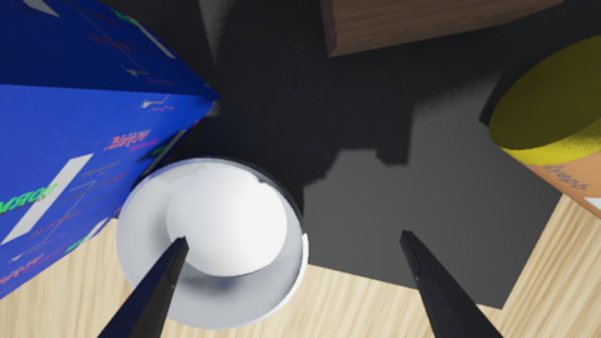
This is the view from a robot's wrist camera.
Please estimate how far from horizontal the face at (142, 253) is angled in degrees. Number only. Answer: 76
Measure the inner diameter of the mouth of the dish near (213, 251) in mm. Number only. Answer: 107
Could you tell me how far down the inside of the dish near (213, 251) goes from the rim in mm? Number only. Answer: 35
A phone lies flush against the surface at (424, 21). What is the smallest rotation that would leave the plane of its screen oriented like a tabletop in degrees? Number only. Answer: 0
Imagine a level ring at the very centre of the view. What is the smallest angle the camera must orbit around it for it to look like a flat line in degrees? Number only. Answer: 76
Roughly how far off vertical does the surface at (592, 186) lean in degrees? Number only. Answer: 30
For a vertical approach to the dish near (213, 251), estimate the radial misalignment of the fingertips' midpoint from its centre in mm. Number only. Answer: 52
